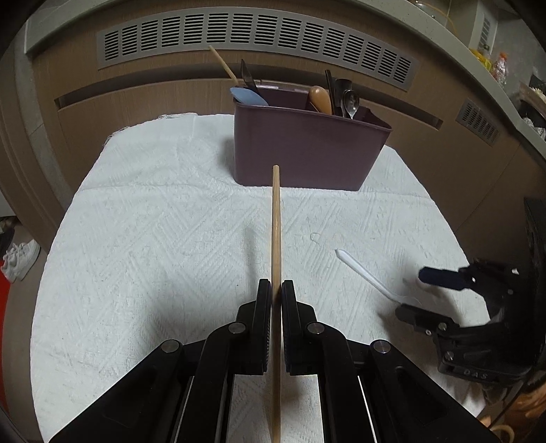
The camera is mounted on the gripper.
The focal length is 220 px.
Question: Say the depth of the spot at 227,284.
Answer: About 17.8 cm.

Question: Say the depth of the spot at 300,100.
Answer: About 24.9 cm.

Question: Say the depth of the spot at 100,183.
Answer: About 22.8 cm.

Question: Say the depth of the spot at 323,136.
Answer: About 21.6 cm.

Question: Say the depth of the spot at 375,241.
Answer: About 23.5 cm.

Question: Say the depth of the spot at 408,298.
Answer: About 19.0 cm.

